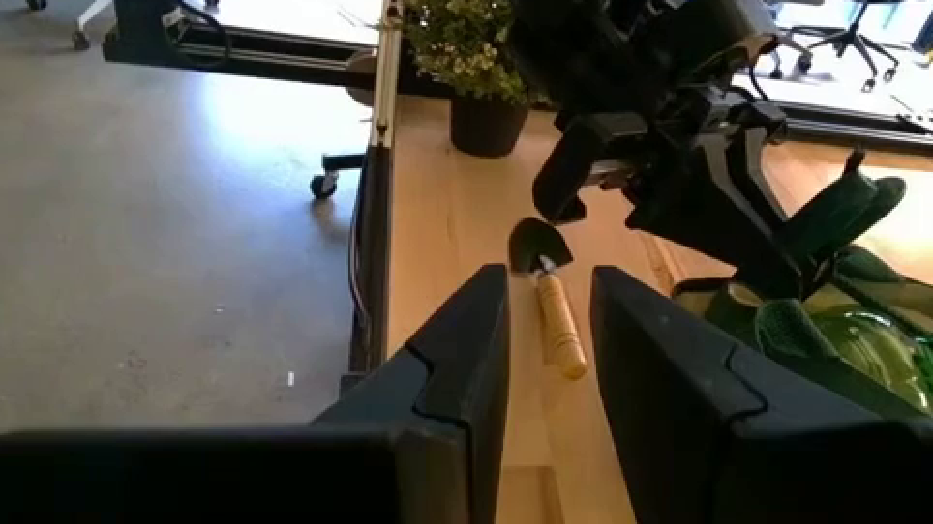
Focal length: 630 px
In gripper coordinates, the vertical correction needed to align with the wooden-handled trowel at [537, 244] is 17 cm down.
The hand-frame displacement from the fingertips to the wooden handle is 3 cm right, 19 cm down and 25 cm forward.
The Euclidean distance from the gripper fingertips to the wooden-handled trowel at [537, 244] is 39 cm.
